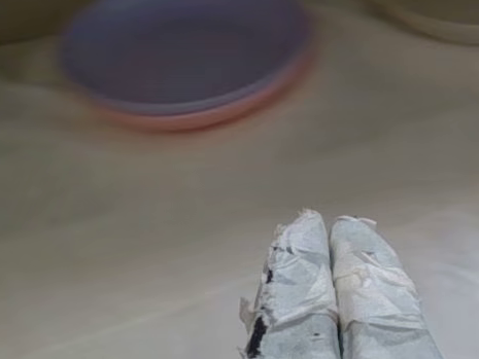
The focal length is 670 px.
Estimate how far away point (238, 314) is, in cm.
44.8
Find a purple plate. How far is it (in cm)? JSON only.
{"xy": [191, 38], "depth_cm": 56.4}
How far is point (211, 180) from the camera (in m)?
0.476
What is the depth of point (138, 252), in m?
0.462
